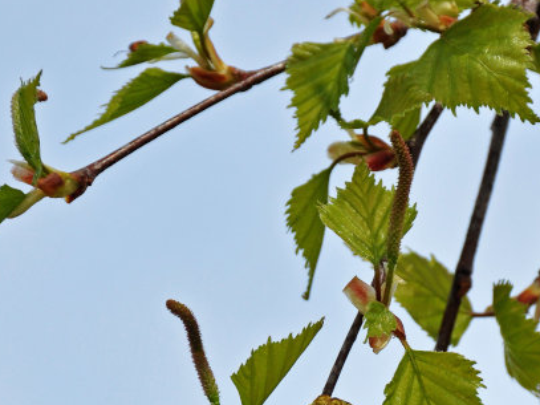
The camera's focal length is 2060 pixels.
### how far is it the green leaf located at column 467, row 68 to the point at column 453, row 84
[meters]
~0.003 meters.

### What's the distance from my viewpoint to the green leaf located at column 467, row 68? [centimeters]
~29.8 centimeters.

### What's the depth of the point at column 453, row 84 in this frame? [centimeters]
~29.7 centimeters.

